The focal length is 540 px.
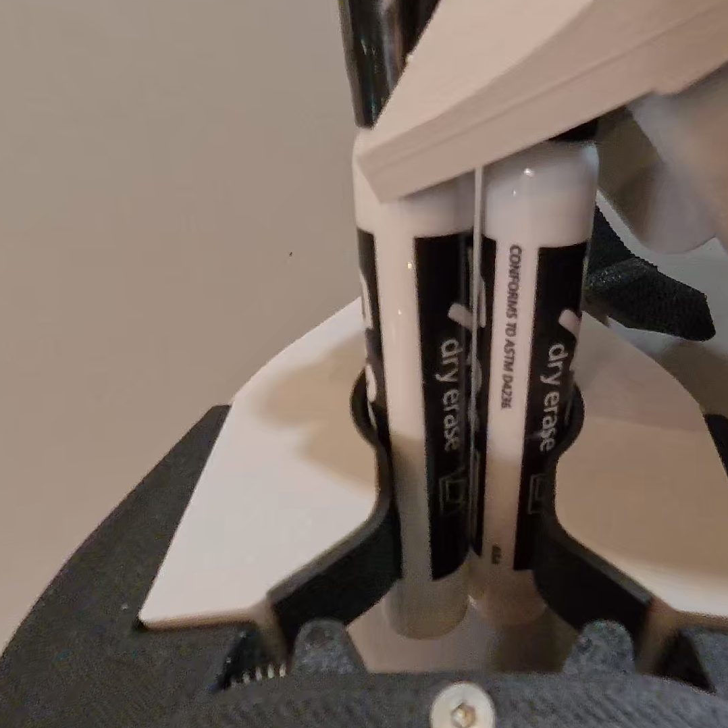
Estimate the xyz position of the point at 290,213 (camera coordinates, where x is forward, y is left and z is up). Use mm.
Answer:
(185, 21, 49)

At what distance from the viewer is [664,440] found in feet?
0.258

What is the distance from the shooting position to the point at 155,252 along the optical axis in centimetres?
19.2

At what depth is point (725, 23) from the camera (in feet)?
0.133

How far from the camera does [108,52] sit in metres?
0.208

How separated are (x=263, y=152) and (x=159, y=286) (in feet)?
0.181

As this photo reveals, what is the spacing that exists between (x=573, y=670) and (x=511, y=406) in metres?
0.038

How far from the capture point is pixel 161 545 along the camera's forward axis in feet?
0.254

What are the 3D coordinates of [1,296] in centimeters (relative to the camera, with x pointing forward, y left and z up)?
(19.9, 10.9, 2.2)

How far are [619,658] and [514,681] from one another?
0.013 metres

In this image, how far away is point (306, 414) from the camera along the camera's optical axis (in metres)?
0.096

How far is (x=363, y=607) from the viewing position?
0.078 m

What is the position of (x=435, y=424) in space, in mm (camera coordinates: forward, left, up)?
(87, -13, -10)

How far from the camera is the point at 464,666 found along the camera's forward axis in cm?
15.2

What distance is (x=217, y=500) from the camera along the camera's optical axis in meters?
0.082
